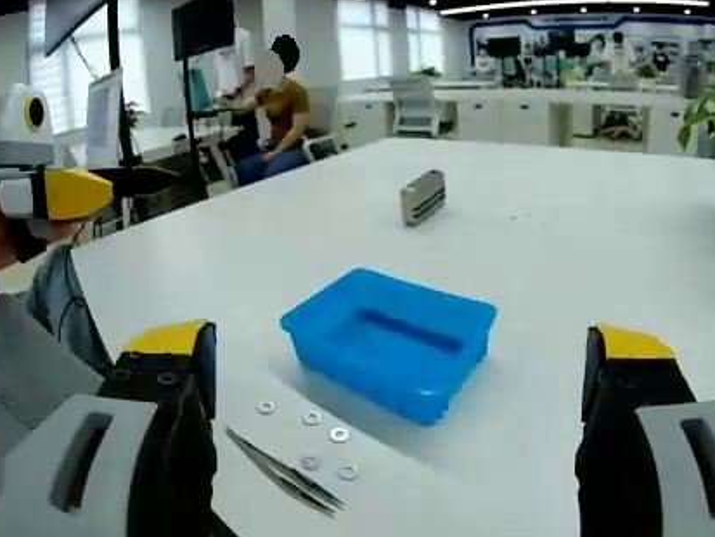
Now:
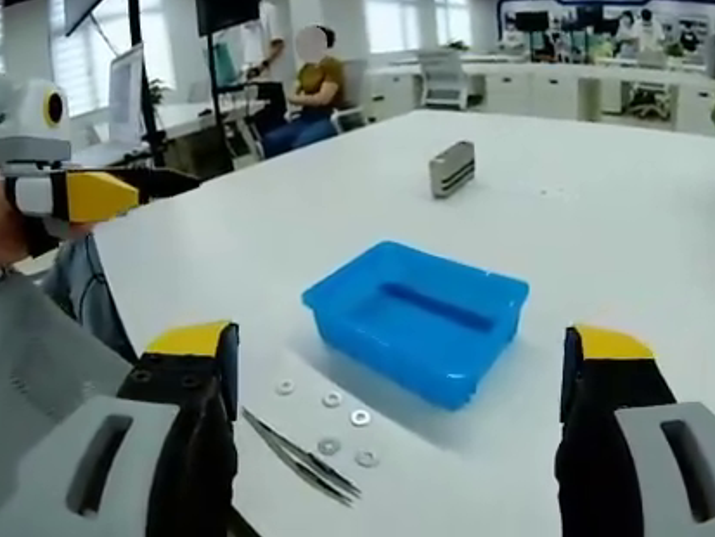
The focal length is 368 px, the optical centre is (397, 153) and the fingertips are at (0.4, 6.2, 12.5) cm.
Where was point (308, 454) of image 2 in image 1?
[291, 469]
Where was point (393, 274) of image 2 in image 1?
[367, 300]
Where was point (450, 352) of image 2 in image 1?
[423, 372]
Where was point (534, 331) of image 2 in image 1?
[503, 351]
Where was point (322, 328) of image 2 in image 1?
[300, 351]
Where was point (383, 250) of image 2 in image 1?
[356, 276]
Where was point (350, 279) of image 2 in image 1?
[326, 304]
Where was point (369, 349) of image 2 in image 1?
[346, 370]
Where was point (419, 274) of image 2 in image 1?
[392, 299]
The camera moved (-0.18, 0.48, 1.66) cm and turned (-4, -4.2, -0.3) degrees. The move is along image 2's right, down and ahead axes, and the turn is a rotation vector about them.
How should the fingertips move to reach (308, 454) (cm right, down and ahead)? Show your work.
Same point in image 1: (291, 469)
Lens distortion: too large to triangulate
Depth by eye ≈ 18.9 cm
Right of the camera ≈ -6.3 cm
Down from the camera ≈ 21.3 cm
Offset = (right, down, depth) - fingertips = (-6.3, 21.3, 18.9) - (0.4, 6.2, 12.5) = (-6.7, 15.1, 6.4) cm
Would closing now pinch that exact spot? no
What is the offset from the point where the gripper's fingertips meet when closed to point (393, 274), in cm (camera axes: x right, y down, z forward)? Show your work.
Same point in image 1: (367, 300)
Lens distortion: small
With the camera's turn undone = (367, 300) rotated by (4, 4.2, 0.3) degrees = (394, 270)
Disparity in y = 270 - 274 = -4 px, too small to triangulate
Depth by eye ≈ 37.9 cm
Right of the camera ≈ -0.4 cm
Down from the camera ≈ 13.0 cm
Offset = (right, down, depth) - fingertips = (-0.4, 13.0, 37.9) - (0.4, 6.2, 12.5) = (-0.8, 6.8, 25.4) cm
Would closing now pinch that exact spot? no
